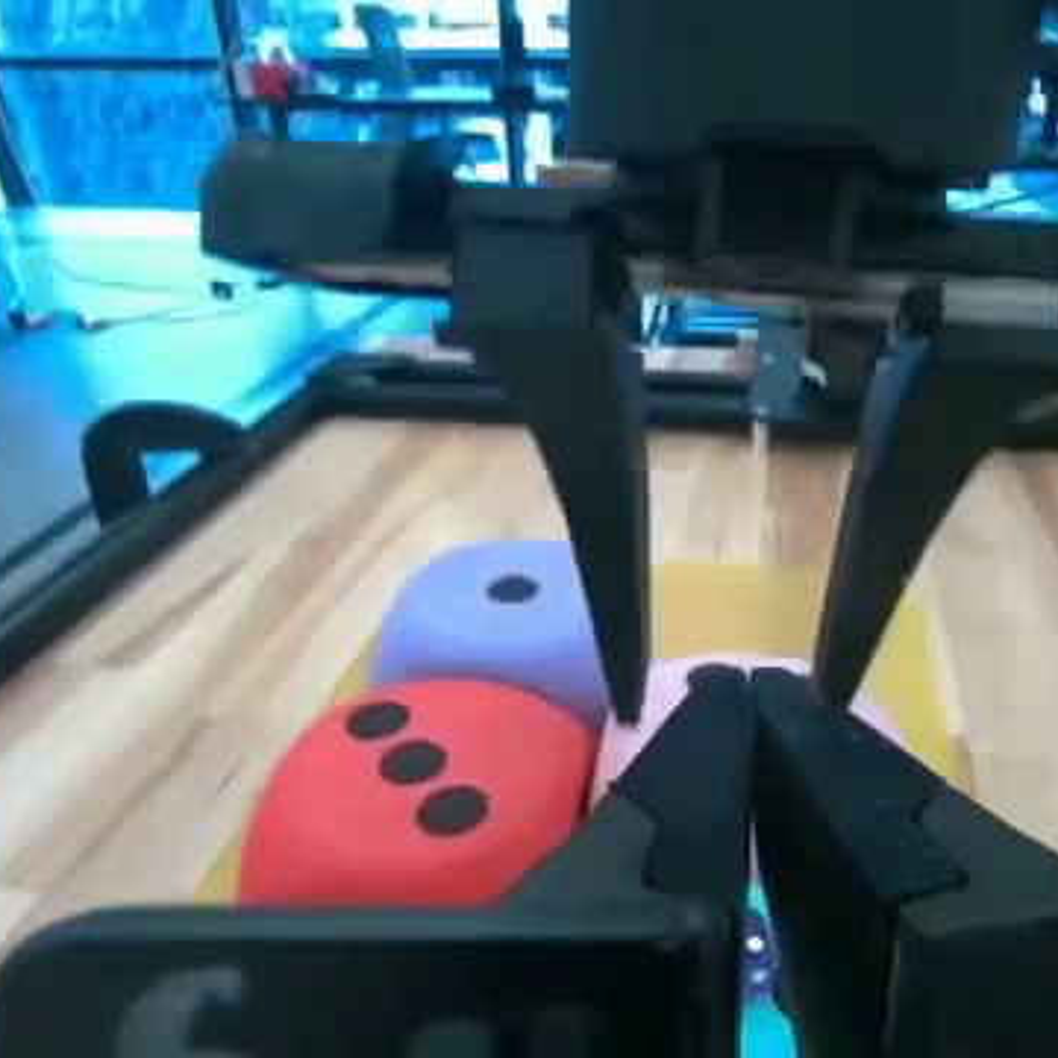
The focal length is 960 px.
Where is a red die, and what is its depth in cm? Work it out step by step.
Pixel: (424, 792)
Edges: (263, 793), (583, 793)
Size in the image = 583 - 263 = 320 px
True size ≈ 7.9 cm
Depth = focal length * true size / size in the image = 960 * 7.9 / 320 = 23.7 cm
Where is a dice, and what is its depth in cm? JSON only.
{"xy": [483, 621], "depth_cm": 29.9}
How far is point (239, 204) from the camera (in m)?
0.144
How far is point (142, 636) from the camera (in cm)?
43.7
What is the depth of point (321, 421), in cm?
66.8
